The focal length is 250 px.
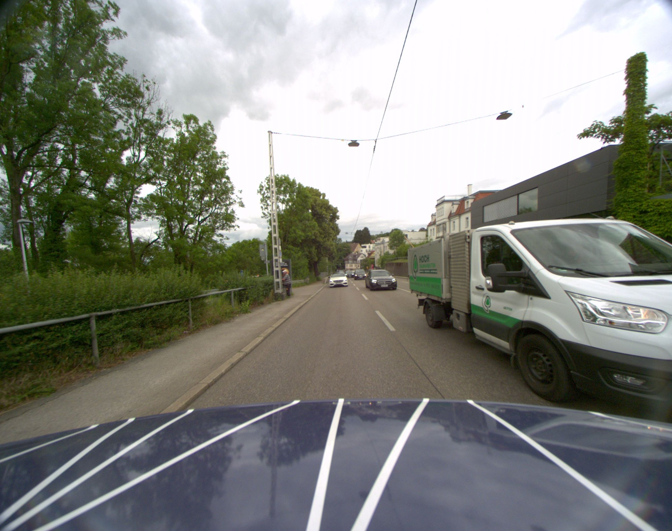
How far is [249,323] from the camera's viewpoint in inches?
319

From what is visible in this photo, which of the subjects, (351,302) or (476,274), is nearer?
(476,274)

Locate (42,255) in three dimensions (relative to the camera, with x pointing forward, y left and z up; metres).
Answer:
(18.26, 20.65, 0.67)

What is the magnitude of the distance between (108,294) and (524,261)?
307 inches

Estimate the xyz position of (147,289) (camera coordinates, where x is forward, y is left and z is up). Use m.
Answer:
(5.56, 4.10, -0.52)

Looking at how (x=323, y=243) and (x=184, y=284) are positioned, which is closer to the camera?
(x=184, y=284)

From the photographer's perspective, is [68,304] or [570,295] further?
[68,304]

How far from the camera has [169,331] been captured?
19.5 ft

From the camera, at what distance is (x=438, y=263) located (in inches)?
213

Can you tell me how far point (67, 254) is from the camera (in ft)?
62.2

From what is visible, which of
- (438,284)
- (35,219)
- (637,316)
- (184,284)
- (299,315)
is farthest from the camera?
(35,219)

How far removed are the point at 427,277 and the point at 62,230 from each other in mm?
25564

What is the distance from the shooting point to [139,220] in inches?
727

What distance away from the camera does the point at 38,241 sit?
2209 cm

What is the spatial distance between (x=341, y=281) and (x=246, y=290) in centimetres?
1423

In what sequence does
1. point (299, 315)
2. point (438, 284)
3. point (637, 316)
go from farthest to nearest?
1. point (299, 315)
2. point (438, 284)
3. point (637, 316)

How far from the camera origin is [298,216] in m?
38.4

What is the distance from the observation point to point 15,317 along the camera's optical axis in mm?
3390

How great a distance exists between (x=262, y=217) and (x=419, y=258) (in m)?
31.4

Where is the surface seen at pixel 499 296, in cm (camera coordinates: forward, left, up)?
(342, -228, -43)

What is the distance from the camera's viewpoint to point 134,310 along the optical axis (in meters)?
4.85

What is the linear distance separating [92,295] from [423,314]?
7.26 m

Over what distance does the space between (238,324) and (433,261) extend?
6.18 meters
